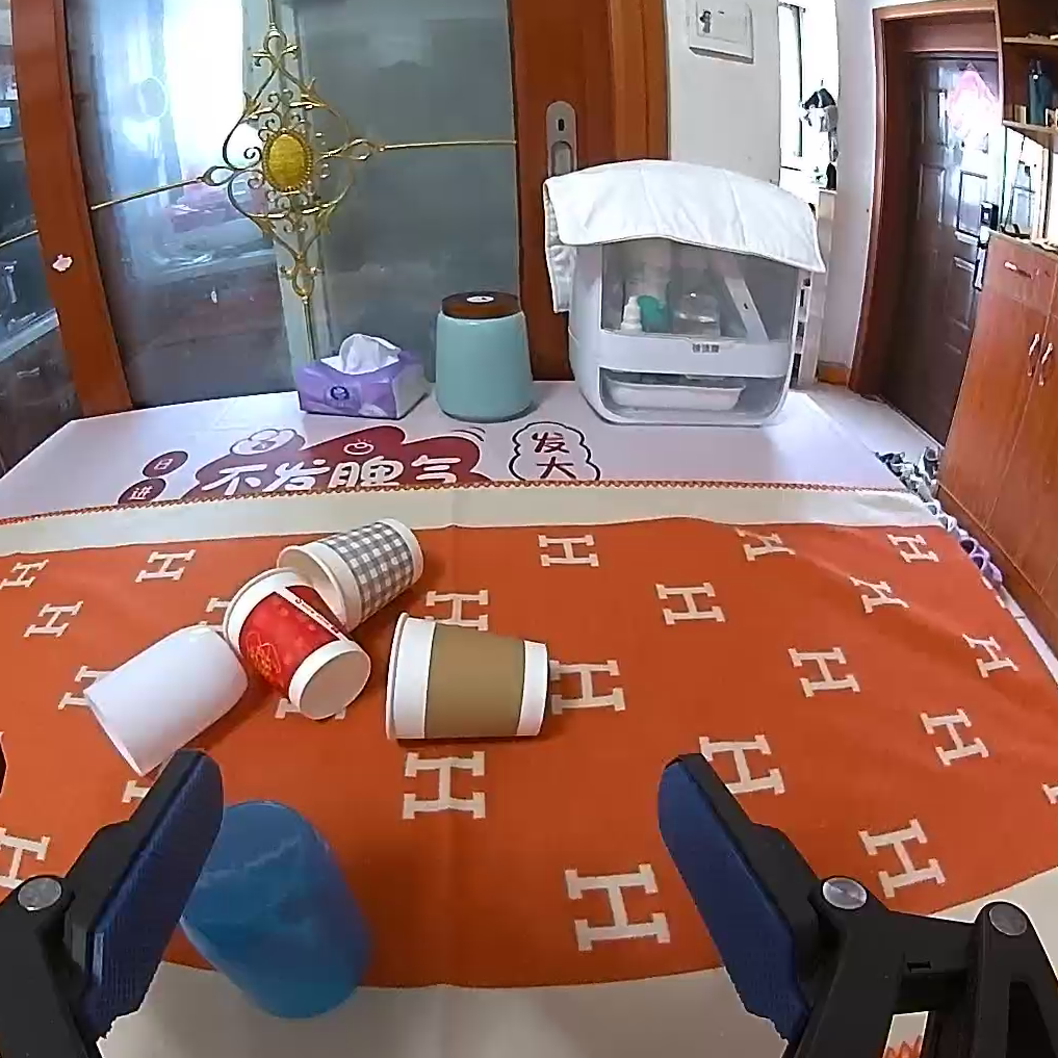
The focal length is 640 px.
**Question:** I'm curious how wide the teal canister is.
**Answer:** Approximately 11 centimeters

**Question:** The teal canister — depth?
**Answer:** Approximately 70 centimeters

